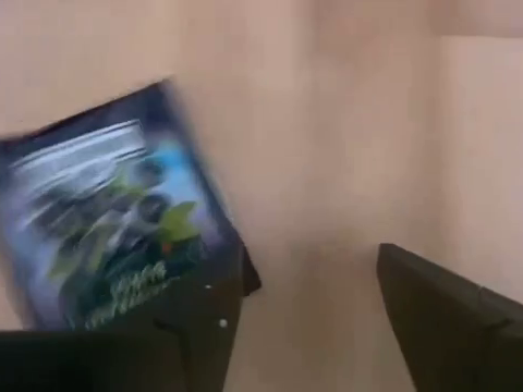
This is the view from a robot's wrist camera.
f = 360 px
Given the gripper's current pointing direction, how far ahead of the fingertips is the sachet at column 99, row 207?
0.4 inches ahead.
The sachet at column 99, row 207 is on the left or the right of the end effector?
I'm going with left.
